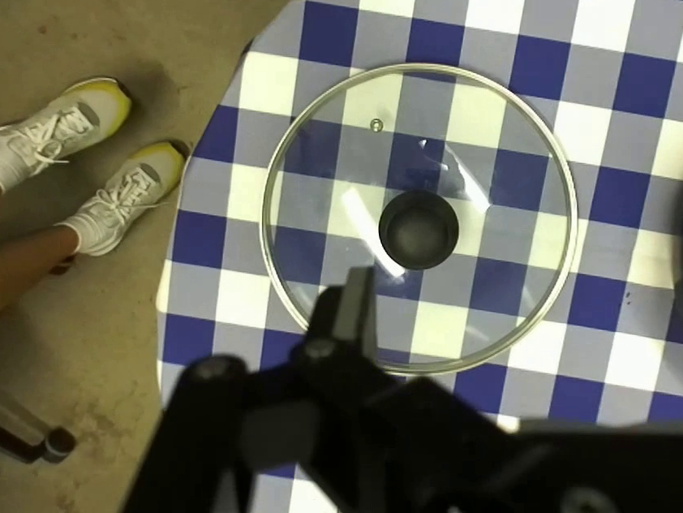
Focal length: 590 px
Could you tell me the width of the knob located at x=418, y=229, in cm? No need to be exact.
6 centimetres

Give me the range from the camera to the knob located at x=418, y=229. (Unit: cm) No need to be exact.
41 centimetres

